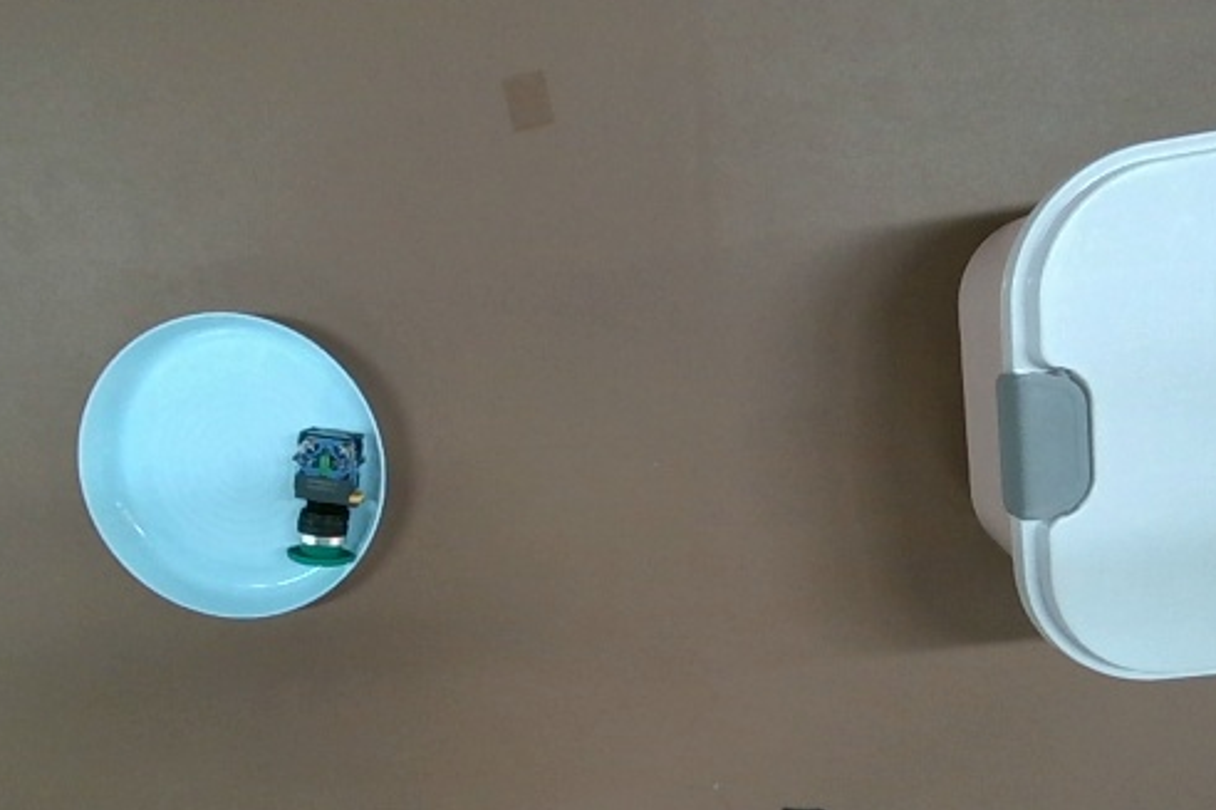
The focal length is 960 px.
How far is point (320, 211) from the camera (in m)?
0.554
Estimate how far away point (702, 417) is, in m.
0.568
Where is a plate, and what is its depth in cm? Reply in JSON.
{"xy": [194, 414], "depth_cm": 58.1}
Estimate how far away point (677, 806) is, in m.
0.617
